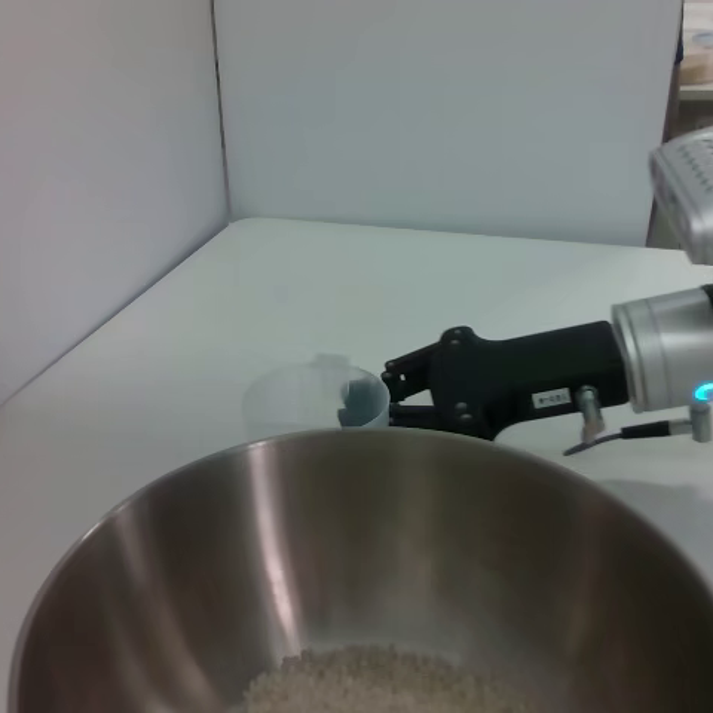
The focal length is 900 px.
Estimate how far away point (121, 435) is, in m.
0.56
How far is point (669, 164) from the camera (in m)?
0.42
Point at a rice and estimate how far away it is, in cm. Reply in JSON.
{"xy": [354, 679], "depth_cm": 37.9}
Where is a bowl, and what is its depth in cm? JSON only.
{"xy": [476, 553], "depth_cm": 39.2}
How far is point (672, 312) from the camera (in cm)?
44.3
